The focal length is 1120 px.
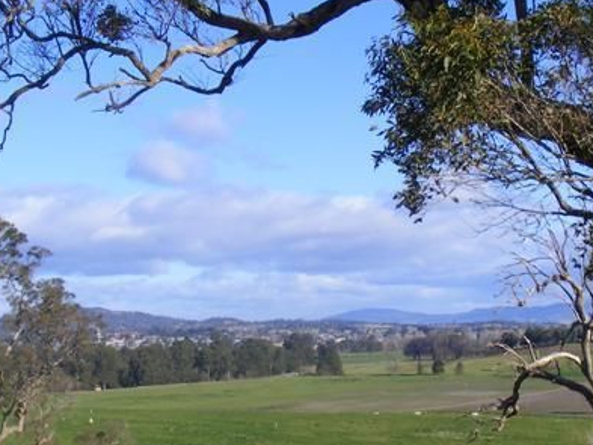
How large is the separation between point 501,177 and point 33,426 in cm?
2714

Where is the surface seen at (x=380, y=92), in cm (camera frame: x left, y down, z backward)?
(-69, -106, -922)

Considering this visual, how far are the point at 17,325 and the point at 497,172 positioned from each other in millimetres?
25735

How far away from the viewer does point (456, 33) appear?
8.12m

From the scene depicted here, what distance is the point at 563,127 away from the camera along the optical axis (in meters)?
8.37

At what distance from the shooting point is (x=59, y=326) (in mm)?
32669

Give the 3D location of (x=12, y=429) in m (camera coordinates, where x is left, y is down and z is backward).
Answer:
(8.25, 6.02, -32.54)

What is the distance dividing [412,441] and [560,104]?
6551 centimetres

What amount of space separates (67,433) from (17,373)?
139 feet

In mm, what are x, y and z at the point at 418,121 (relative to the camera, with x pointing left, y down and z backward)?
(-961, -792, -8820)

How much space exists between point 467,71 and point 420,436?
2700 inches

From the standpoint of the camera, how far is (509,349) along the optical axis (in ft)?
78.4

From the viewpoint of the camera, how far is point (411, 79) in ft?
27.9

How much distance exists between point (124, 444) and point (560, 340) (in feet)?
150

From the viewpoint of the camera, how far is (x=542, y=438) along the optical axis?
230 ft

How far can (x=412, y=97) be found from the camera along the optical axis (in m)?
8.83

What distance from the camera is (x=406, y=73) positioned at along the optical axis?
8.64 meters

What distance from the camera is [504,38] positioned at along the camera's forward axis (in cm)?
832
